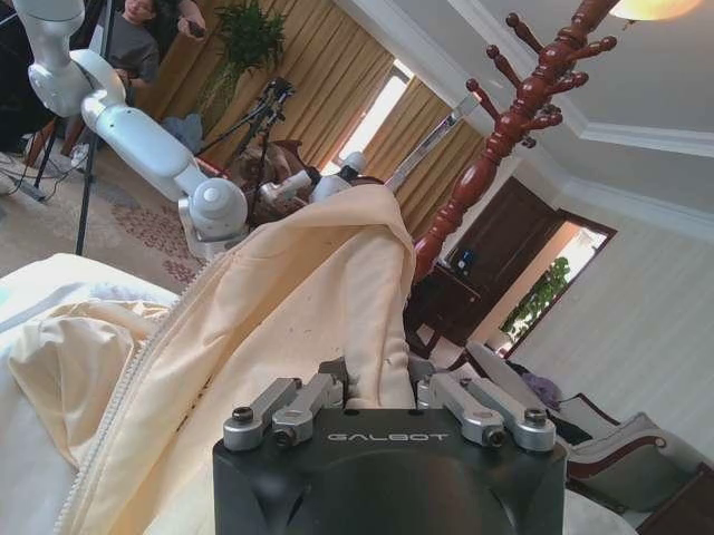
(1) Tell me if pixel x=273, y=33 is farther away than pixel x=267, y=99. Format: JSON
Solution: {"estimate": true}
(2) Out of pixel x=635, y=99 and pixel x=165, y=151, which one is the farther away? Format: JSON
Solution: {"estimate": "pixel x=635, y=99"}
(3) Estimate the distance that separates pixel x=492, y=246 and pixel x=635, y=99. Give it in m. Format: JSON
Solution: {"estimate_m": 2.35}
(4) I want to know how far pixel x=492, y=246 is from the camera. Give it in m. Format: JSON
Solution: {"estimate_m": 5.24}
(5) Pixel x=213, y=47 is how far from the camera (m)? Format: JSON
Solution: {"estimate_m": 4.29}
